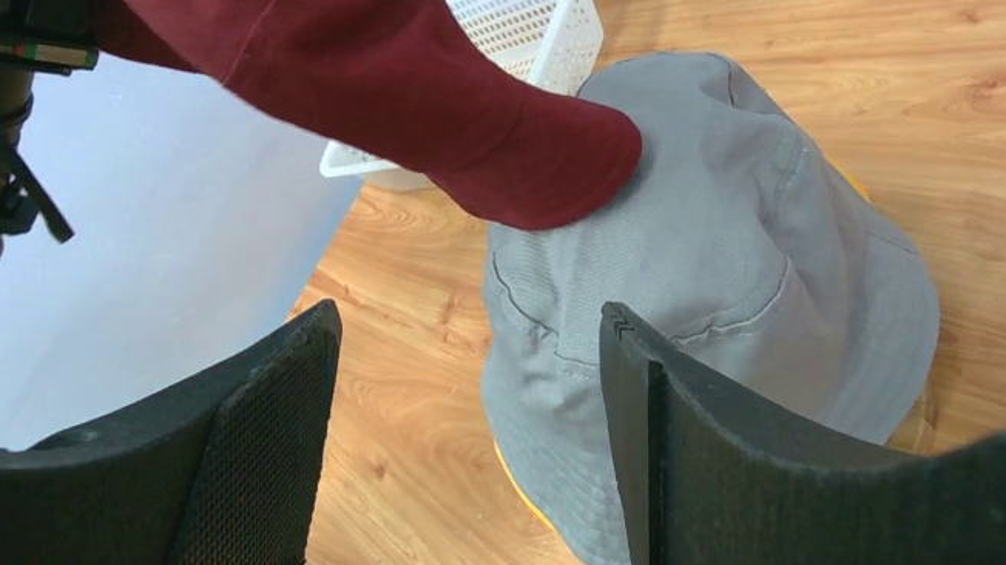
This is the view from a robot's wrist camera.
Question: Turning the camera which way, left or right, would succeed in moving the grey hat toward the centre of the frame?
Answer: right

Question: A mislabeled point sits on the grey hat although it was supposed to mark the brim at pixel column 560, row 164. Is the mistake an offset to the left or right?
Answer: right

